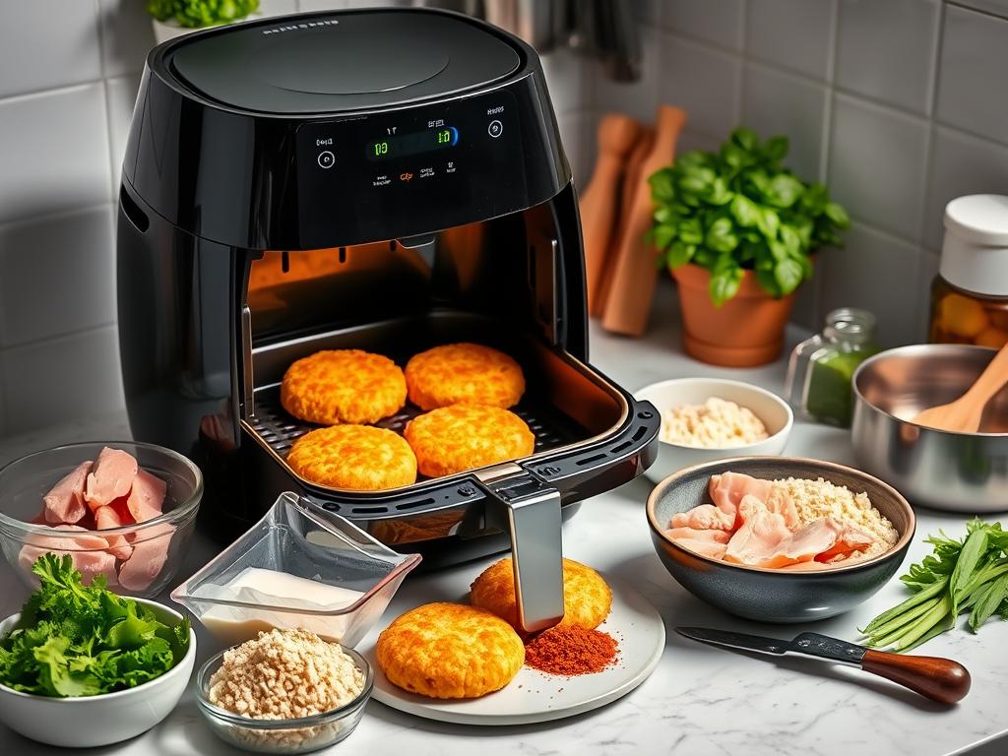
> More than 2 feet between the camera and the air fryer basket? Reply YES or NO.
YES.
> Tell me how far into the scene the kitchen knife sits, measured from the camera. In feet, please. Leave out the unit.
4.0
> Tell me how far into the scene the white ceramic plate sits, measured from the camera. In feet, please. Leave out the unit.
4.0
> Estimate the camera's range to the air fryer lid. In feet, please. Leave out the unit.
4.3
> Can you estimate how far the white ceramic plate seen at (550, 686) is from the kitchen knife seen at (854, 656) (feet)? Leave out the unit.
0.6
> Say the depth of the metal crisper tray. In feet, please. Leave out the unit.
4.5
